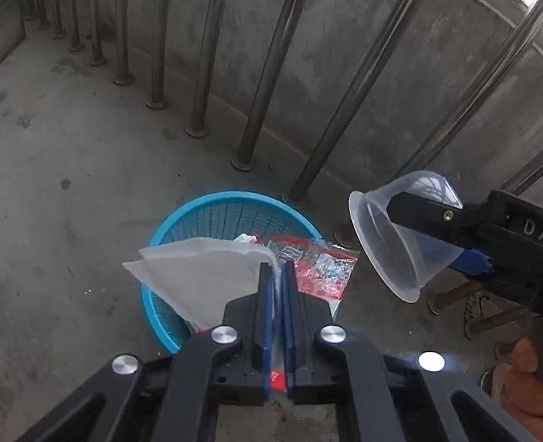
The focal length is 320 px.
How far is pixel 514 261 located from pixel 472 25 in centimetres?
45.6

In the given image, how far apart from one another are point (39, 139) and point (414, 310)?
0.97 m

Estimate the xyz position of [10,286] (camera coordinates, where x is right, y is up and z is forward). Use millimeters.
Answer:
(-498, -137, 438)

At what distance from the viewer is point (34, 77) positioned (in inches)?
26.04

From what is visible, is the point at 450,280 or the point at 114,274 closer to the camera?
the point at 114,274

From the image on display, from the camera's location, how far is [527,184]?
1.117 feet

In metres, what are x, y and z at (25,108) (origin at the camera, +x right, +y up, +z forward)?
(-0.667, 0.286, 0.610)

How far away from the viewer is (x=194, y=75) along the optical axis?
75.1cm

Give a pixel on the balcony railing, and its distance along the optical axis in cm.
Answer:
(286,6), 36.3 cm

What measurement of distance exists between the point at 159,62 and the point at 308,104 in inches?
13.68

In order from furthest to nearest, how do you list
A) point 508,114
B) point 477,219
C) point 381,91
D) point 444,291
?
point 444,291 → point 381,91 → point 508,114 → point 477,219

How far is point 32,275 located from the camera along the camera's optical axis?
46.4 centimetres

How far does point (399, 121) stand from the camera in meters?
0.54

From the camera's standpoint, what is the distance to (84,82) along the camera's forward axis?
0.69 m

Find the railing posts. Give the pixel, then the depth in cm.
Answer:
(263, 103), 52.6 cm

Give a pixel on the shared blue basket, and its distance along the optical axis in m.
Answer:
[189, 227], 0.414 m

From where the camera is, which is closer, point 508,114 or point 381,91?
point 508,114

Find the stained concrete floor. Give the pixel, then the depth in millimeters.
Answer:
[31,212], 514 millimeters

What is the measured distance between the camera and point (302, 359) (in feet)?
0.24

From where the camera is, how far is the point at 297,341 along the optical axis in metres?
0.08

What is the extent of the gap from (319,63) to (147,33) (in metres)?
0.52
